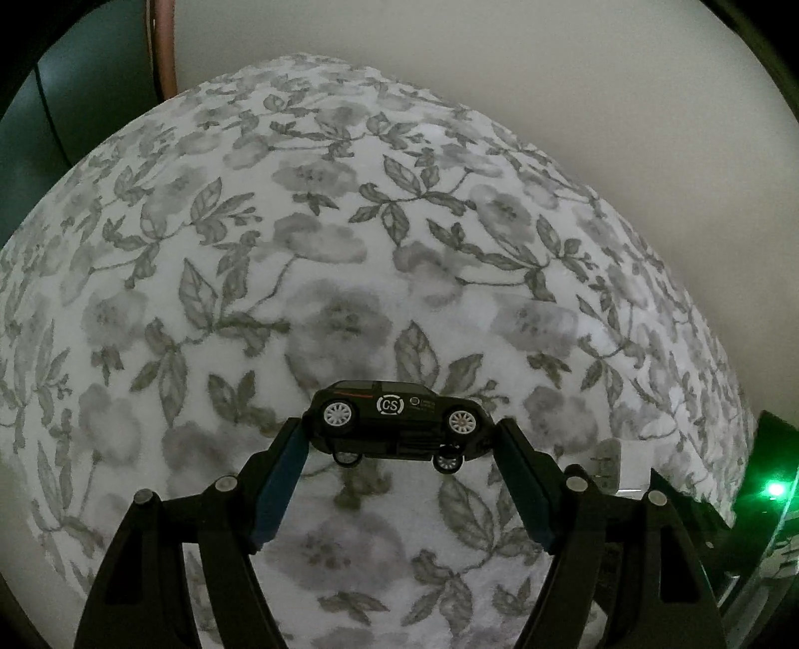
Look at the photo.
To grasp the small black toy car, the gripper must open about 3.0cm.
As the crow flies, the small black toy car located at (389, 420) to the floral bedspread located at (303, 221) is 16.3cm.
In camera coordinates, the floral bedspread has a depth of 20.1cm.
